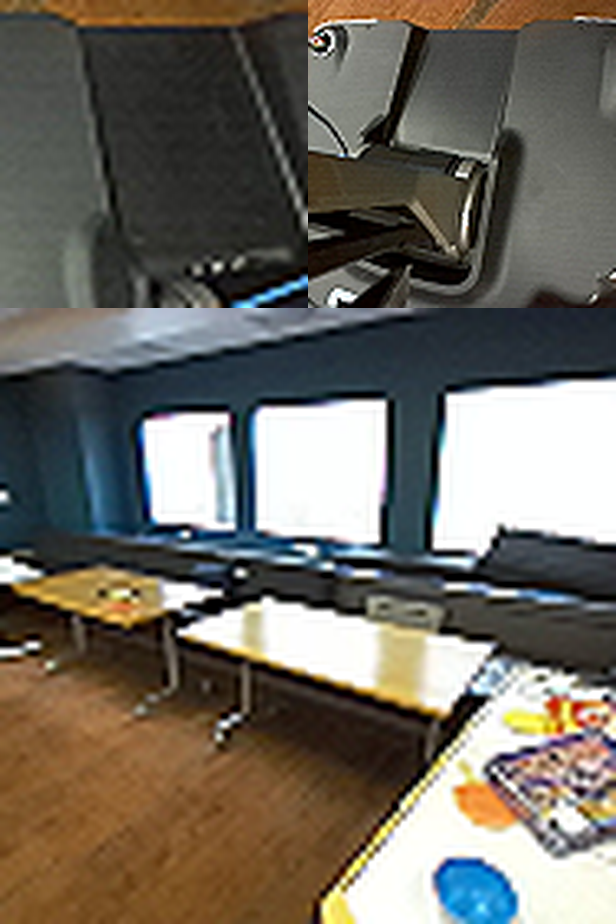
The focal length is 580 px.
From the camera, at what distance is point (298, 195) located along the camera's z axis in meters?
0.537

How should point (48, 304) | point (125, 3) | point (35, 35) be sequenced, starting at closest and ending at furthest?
1. point (48, 304)
2. point (35, 35)
3. point (125, 3)

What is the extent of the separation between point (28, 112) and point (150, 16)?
443mm

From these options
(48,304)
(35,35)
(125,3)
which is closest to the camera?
(48,304)

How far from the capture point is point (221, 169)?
52.6 centimetres

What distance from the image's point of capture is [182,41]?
1.871ft

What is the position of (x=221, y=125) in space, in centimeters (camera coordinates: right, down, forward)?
(6.0, -2.6, 54.6)

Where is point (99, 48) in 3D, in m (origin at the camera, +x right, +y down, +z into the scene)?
(-0.051, -0.096, 0.535)

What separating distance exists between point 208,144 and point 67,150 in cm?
14.4

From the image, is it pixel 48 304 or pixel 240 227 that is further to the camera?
pixel 240 227

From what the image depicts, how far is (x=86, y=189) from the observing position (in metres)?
0.439

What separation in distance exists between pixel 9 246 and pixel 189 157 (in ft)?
0.612

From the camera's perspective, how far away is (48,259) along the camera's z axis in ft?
1.346

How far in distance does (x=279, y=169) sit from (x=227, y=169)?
0.052 metres

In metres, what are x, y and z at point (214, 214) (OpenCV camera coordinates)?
(0.051, 0.053, 0.507)

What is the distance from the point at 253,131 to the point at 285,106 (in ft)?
0.120

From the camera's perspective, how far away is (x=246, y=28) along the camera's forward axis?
0.594 m

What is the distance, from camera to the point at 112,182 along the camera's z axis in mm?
483

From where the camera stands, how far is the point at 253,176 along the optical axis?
1.759 feet

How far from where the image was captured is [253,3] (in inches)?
35.85

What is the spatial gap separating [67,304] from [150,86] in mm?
222

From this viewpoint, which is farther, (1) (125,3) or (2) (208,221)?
(1) (125,3)
